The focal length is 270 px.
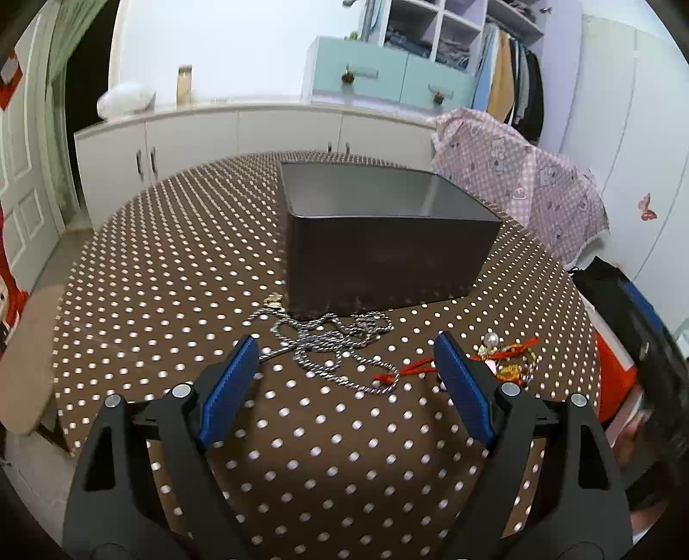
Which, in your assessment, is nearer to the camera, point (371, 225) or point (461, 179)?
point (371, 225)

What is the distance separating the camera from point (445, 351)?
0.328ft

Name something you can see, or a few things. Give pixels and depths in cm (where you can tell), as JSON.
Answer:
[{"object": "red-cord bracelet", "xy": [508, 358]}, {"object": "round stool", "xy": [26, 366]}, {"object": "dark metal box", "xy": [388, 254], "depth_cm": 14.0}, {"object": "silver chain", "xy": [332, 340]}, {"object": "dotted tablecloth", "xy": [181, 267], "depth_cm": 17.2}]

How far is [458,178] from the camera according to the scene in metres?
0.972

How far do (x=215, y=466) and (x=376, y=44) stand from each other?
1.214 m

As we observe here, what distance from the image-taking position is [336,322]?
154 millimetres

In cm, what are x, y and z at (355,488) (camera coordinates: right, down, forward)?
(0.4, 9.3, 8.3)

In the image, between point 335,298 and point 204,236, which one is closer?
point 335,298

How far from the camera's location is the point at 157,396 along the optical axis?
95 mm

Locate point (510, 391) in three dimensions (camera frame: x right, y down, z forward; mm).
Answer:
(52, 39, 65)

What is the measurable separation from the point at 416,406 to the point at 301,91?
1.381 meters

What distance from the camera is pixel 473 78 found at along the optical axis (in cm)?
89.5

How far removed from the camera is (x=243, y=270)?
0.591 feet

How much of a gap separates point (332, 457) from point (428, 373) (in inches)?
2.80

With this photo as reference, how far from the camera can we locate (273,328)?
0.477 ft

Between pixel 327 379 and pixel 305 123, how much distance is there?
0.920 metres

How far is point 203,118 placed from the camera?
724mm
